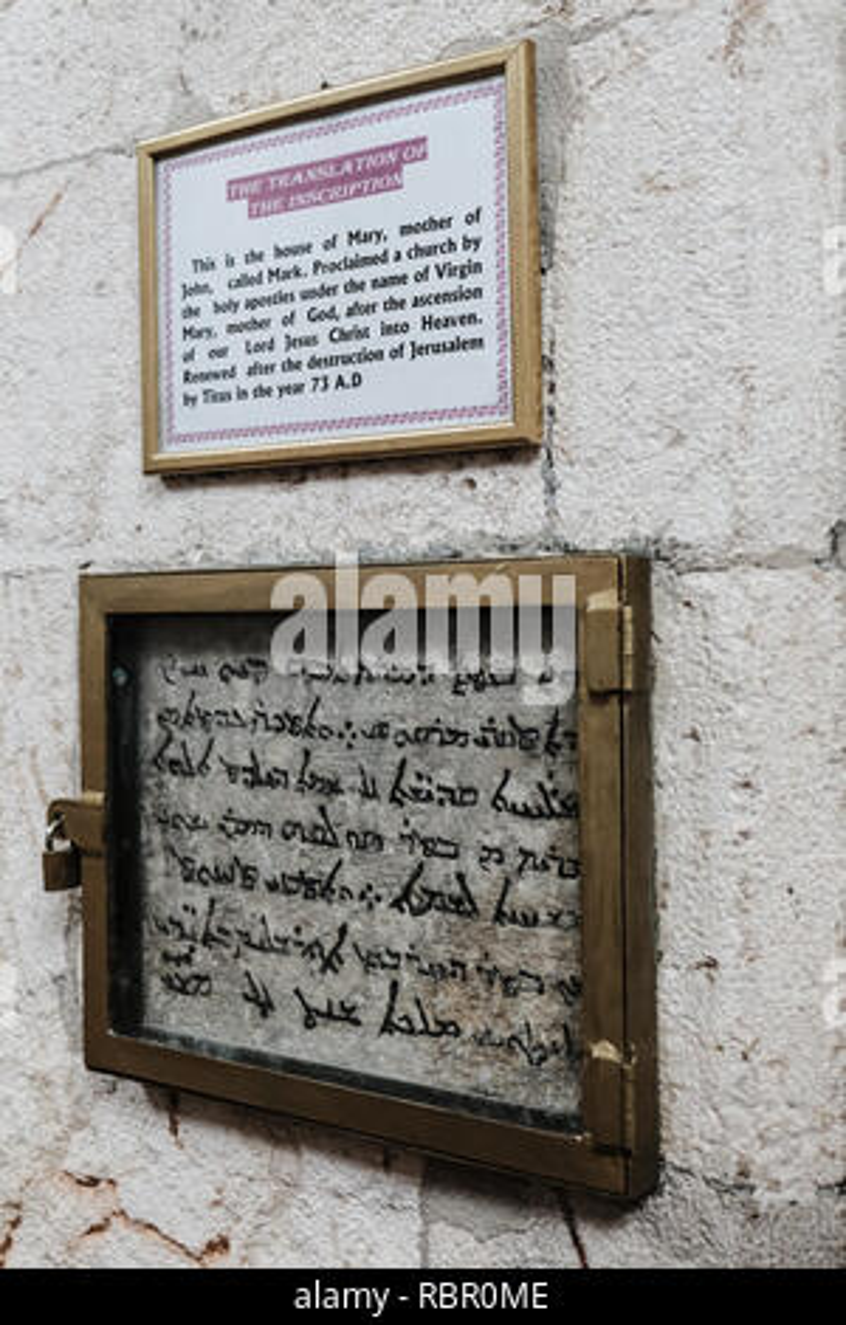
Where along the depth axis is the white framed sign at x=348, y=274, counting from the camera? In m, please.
Approx. 1.437 metres
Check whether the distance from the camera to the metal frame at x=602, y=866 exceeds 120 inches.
Nope
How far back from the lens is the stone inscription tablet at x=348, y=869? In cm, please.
Approx. 143.5 centimetres
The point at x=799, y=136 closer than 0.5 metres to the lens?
Nope
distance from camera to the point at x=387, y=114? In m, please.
Approx. 1.412 metres
